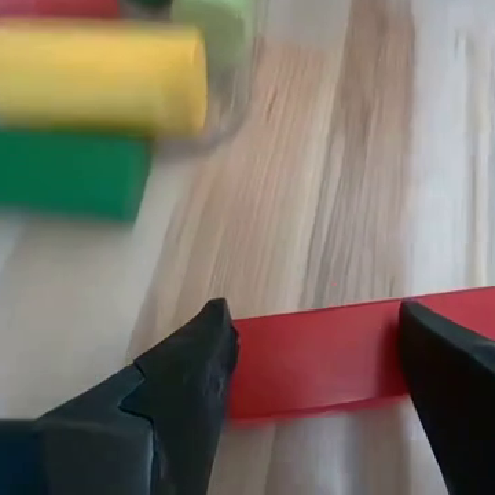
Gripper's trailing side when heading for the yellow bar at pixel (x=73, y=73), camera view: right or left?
right
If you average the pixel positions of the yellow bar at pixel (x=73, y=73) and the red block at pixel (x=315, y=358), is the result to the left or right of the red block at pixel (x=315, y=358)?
left
